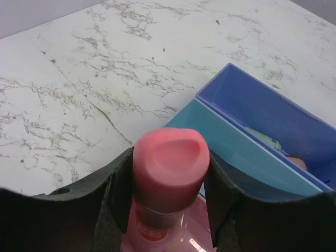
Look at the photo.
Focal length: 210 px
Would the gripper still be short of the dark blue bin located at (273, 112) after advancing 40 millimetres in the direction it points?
yes
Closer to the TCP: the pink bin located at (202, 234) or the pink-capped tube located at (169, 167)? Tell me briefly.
I'd say the pink-capped tube.
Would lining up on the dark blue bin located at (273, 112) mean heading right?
yes
